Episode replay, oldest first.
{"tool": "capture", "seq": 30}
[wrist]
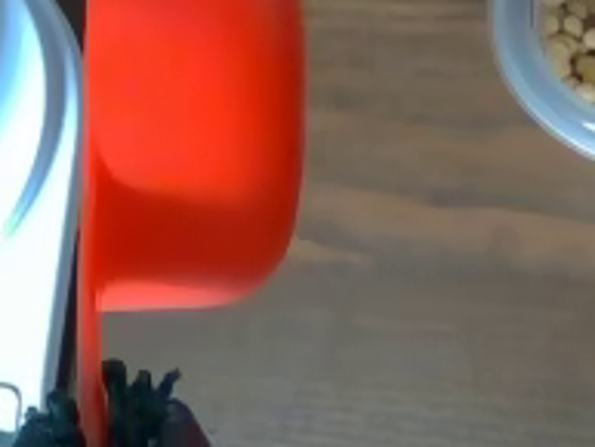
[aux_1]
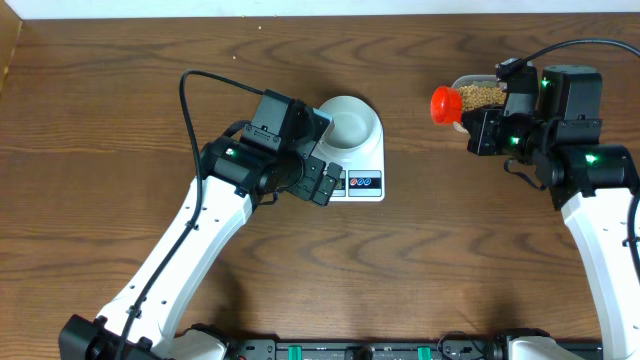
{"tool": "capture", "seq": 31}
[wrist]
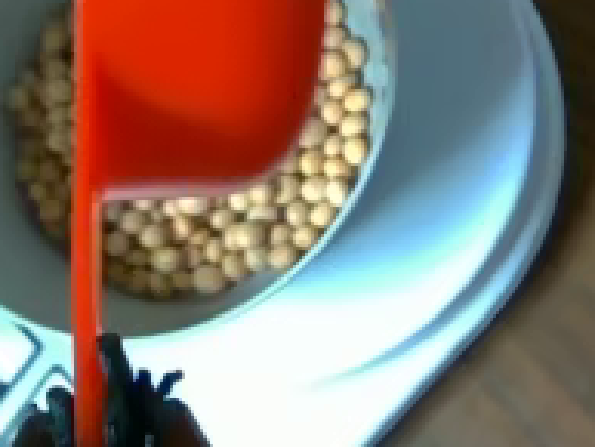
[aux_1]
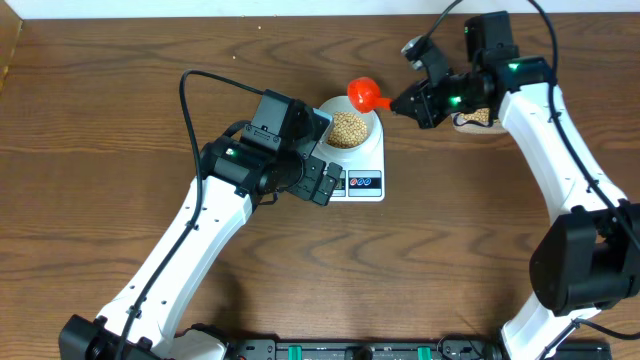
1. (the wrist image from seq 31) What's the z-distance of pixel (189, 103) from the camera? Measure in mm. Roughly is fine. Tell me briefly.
Looks like 97 millimetres.
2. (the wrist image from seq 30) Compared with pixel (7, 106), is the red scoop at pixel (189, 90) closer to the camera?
yes
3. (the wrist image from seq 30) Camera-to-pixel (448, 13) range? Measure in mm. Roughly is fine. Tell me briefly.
342 millimetres or so.
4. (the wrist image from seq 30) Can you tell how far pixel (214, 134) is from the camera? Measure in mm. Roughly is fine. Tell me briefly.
Looks like 99 millimetres.
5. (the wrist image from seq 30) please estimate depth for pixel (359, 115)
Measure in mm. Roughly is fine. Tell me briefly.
Looks like 342 millimetres.
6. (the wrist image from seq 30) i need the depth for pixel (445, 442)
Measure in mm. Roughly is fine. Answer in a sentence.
It's roughly 322 millimetres from the lens.
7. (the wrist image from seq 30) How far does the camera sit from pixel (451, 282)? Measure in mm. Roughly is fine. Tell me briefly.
Somewhere near 329 millimetres.
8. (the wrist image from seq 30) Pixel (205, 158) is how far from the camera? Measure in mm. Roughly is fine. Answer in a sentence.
The depth is 99 millimetres.
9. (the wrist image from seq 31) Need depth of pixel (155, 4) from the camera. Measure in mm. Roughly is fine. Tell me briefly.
Looks like 93 millimetres.
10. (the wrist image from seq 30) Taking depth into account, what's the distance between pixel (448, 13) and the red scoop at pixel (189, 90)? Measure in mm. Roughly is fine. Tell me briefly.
257 millimetres
